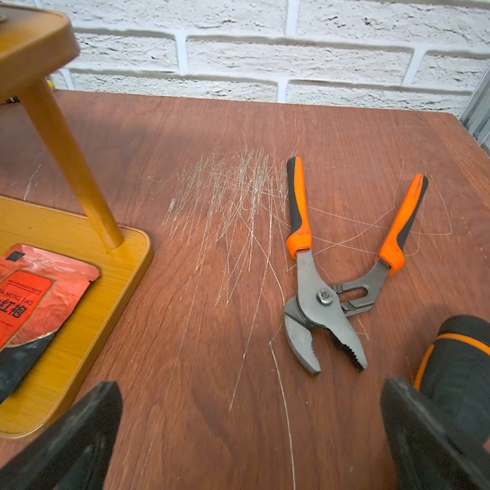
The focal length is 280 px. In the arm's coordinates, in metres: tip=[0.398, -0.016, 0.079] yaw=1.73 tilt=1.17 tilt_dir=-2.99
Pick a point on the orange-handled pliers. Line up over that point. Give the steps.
Orange-handled pliers: at (324, 297)
Spot straight below the gripper: (248, 431)
Error right in the image ≈ 0.049 m
Error up in the image ≈ 0.070 m
Image right, in the arm's axes = (cos(yaw), sin(yaw)) = (cos(1.73), sin(1.73)) = (-0.159, 0.987)
Image up, in the arm's axes = (-sin(yaw), cos(yaw)) = (-0.987, -0.159)
Move = error right · image right + error up · image up = 0.049 · (-0.159, 0.987) + 0.070 · (-0.987, -0.159) = (-0.077, 0.037) m
Goal = tip + move = (0.398, -0.016) + (-0.077, 0.037) = (0.321, 0.021) m
Length of the move = √((-0.077)² + 0.037²) = 0.085 m
Already lined up (within 0.02 m)? 0.085 ≥ 0.02, so no
